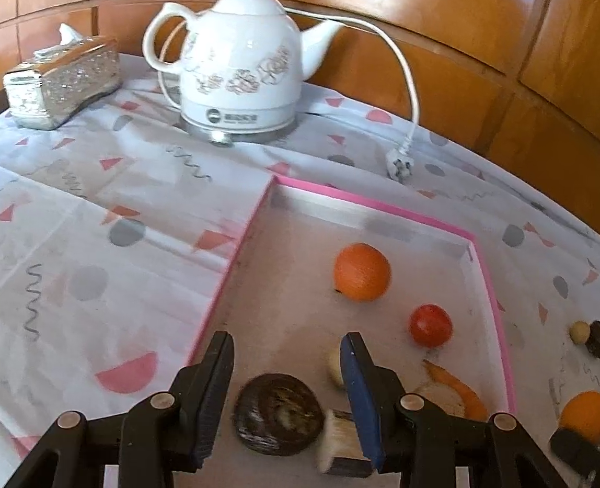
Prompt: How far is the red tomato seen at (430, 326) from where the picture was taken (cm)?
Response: 18.8 cm

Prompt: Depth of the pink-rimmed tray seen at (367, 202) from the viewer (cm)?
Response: 26.0 cm

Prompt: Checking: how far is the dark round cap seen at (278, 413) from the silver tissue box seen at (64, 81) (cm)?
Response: 46.9 cm

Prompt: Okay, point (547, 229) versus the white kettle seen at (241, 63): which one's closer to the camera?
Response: The white kettle seen at (241, 63)

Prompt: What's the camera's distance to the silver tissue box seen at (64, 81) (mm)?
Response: 309 mm

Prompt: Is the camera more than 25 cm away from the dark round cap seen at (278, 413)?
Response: No

